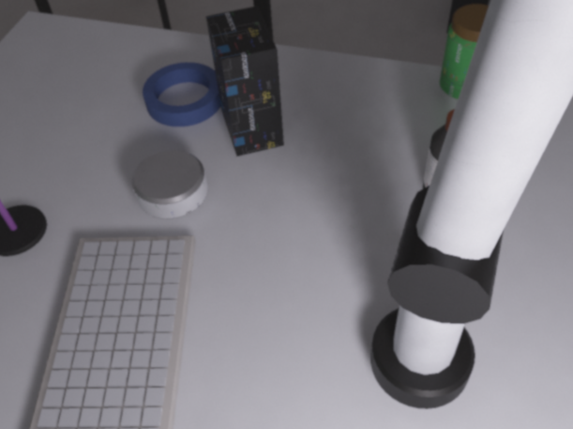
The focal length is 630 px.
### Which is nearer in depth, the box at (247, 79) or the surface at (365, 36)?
That's the box at (247, 79).

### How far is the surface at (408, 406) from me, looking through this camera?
Roughly 0.579 m from the viewpoint.

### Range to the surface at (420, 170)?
Estimated at 0.766 m.

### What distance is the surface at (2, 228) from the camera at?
0.731 m, roughly.

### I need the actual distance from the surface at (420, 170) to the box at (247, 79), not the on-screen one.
Just about 0.236 m.

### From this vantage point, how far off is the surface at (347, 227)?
It's about 0.718 m away.

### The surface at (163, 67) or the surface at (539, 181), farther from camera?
The surface at (163, 67) is farther.

